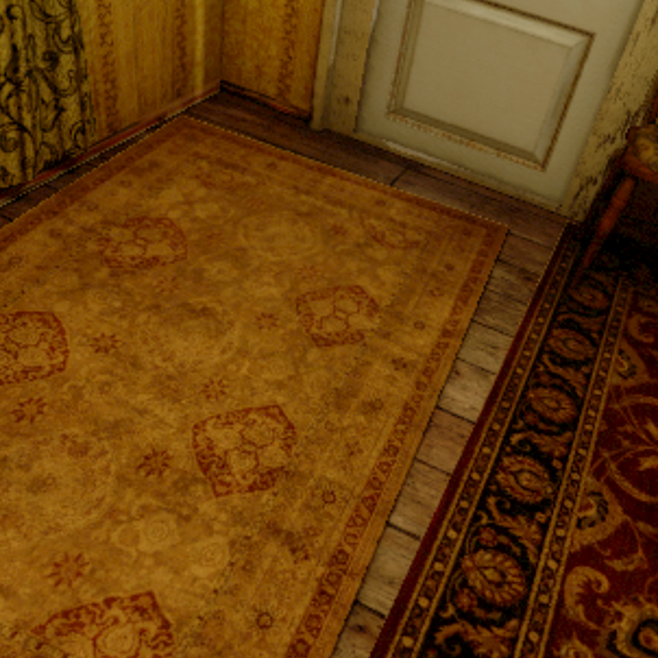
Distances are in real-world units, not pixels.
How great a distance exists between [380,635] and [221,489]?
21.7 inches

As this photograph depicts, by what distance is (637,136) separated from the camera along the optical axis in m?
2.56

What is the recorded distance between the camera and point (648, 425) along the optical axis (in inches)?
87.9

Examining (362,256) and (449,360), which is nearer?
(449,360)

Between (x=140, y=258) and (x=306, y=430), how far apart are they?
960mm

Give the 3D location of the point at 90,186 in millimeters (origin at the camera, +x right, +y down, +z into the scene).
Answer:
(-934, -562, 2852)

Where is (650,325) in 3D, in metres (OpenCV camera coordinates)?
(1.27, -0.01, 2.66)

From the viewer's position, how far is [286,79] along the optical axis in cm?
353

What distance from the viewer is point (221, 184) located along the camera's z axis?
3.01 meters

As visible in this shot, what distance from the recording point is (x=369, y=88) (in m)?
3.41

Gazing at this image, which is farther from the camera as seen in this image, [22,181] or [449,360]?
[22,181]

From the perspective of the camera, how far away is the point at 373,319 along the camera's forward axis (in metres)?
2.46

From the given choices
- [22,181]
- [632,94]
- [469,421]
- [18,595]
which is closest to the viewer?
[18,595]

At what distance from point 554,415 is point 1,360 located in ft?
5.57

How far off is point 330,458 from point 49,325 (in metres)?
0.98

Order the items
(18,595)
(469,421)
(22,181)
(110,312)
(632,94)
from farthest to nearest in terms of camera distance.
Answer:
(632,94) > (22,181) > (110,312) > (469,421) > (18,595)

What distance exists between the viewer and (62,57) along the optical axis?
8.26 ft

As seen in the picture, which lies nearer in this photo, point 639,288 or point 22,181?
point 22,181

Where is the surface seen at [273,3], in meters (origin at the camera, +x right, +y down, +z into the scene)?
(-0.25, -1.53, 3.35)

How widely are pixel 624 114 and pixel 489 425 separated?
160 centimetres

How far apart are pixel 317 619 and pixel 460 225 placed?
1912mm

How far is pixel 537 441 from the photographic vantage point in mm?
2120

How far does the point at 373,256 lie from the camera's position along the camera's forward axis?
2.75m
